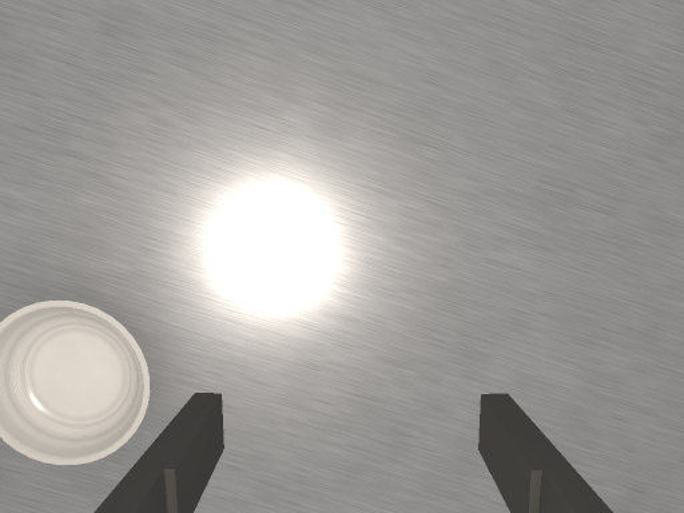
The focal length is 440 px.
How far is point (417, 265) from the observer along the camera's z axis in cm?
24.1

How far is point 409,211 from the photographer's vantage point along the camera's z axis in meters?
0.238

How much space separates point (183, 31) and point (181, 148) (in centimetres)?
6.0

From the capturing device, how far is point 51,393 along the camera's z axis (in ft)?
0.779

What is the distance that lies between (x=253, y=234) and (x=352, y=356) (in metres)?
0.087

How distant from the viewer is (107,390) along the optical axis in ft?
0.782

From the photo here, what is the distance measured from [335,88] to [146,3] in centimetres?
10.5

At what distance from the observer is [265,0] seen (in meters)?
0.225

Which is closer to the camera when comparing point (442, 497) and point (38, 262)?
point (38, 262)

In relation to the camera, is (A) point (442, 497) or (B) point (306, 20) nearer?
(B) point (306, 20)

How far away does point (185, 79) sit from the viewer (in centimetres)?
22.8

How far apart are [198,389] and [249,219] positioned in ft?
0.325

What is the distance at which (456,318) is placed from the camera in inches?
9.64

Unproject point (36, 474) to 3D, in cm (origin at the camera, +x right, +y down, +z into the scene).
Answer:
(-17.2, 12.3, 24.6)

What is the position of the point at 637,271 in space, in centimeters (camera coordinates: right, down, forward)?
(16.6, 0.9, 24.6)

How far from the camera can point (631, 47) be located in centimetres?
23.4
